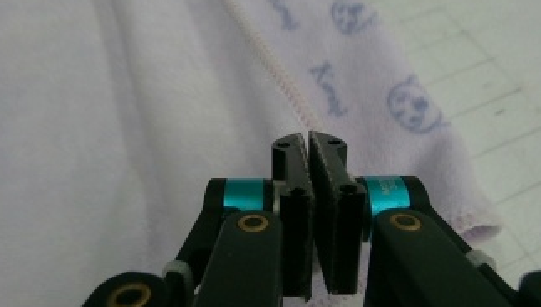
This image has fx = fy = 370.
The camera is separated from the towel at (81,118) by 163 millimeters.
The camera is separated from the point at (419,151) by 133 millimeters.
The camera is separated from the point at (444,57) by 172 millimeters.
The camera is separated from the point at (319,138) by 109 millimeters.
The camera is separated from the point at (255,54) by 168 millimeters.
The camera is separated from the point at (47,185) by 147 millimeters.
